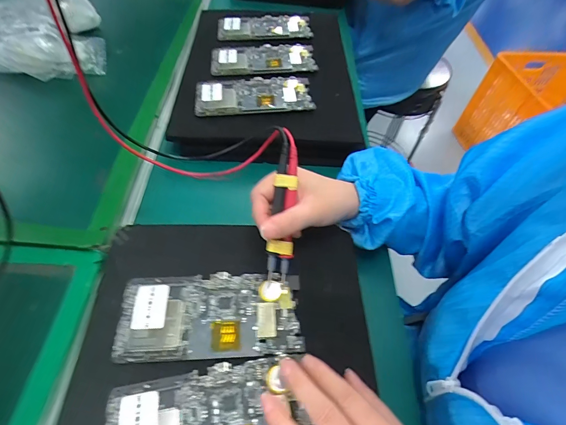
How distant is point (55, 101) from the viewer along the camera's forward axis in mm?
487

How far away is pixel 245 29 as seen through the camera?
59.7cm

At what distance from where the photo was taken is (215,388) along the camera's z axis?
0.265 metres

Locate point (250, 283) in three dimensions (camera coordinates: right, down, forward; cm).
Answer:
(-3.1, 6.7, 31.6)

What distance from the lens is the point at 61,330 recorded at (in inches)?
11.45

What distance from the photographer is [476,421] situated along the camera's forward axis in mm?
232

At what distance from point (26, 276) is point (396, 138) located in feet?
4.305

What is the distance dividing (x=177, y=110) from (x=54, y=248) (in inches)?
8.88

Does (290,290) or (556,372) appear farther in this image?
(290,290)

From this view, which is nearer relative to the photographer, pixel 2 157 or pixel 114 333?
pixel 114 333

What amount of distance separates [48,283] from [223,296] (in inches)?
6.56

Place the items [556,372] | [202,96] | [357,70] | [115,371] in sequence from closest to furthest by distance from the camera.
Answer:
1. [556,372]
2. [115,371]
3. [202,96]
4. [357,70]

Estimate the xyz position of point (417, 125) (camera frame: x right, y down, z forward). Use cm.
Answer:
(51.5, -33.2, 128.7)

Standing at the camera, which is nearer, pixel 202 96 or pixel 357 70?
pixel 202 96

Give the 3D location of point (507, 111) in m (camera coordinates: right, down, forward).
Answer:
(0.894, -0.401, 1.338)

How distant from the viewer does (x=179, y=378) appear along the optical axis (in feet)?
0.878

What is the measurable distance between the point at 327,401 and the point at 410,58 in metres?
0.811

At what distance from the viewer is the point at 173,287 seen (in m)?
0.310

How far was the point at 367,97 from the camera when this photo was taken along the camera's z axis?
0.915 meters

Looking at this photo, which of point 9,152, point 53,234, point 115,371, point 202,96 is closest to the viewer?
point 115,371

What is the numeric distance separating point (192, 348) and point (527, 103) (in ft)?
4.579

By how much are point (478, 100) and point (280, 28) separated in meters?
1.025

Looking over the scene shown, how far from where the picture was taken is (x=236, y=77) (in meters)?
0.490
